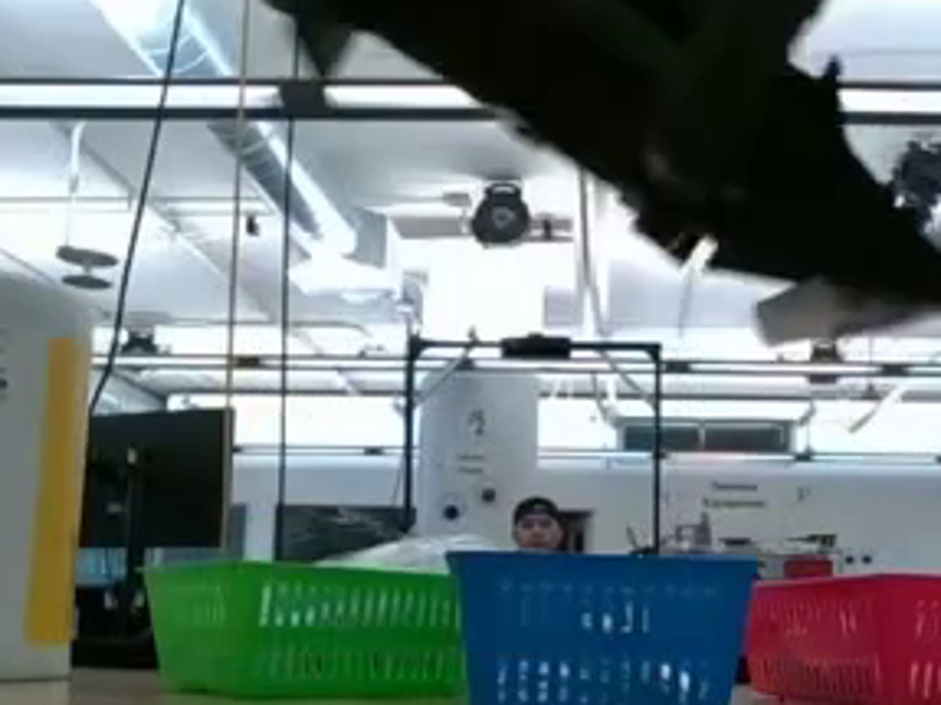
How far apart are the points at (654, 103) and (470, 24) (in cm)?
9.7
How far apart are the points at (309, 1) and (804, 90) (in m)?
0.147
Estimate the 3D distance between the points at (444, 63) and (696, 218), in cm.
9.1
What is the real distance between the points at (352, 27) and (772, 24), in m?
0.163
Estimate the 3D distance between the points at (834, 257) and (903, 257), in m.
0.021
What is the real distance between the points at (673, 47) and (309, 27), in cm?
13.5
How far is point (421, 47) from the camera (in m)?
0.320
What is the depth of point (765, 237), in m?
0.301
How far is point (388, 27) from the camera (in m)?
0.321
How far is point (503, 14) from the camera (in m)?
0.302
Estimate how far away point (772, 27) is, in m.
0.233
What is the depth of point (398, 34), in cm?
32.1
